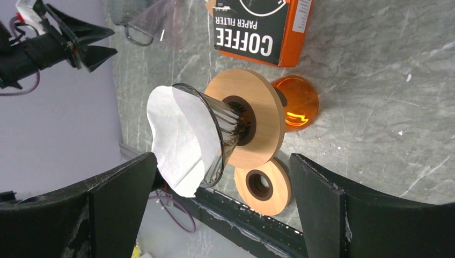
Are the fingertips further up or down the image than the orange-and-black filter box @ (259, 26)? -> down
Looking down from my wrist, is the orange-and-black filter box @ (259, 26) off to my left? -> nope
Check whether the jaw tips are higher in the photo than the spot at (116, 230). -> yep
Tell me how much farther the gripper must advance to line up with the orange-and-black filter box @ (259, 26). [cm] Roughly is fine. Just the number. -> 24
